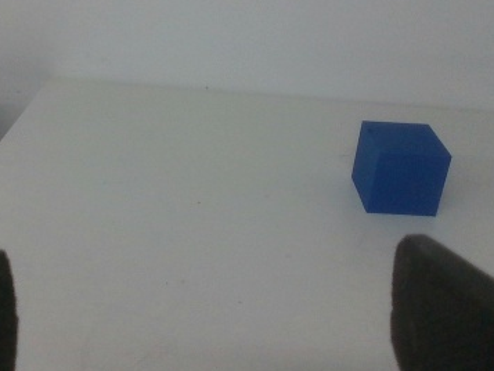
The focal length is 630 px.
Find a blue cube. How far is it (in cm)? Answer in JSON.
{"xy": [403, 157], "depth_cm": 43.9}
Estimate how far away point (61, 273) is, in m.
0.39
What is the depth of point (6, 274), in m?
0.11
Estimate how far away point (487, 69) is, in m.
0.62
